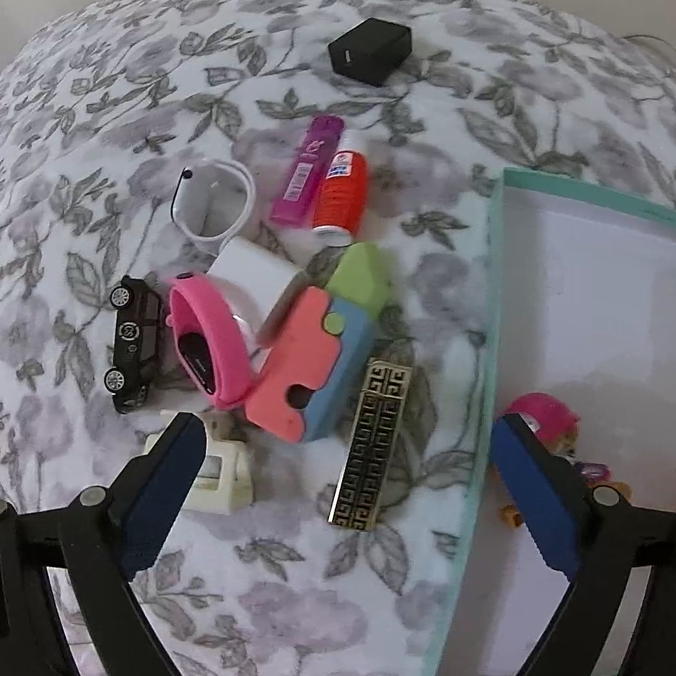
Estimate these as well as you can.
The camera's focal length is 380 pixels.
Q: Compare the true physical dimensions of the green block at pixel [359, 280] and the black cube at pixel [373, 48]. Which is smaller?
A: The green block.
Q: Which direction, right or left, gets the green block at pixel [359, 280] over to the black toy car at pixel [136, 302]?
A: Left.
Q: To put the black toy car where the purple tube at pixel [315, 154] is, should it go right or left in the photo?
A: Right.
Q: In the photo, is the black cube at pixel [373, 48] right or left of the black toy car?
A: Right.
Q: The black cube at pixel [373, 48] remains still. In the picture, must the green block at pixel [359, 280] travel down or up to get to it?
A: Up.
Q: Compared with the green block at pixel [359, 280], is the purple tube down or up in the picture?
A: Up.
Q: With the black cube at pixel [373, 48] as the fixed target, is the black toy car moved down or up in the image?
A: Up.
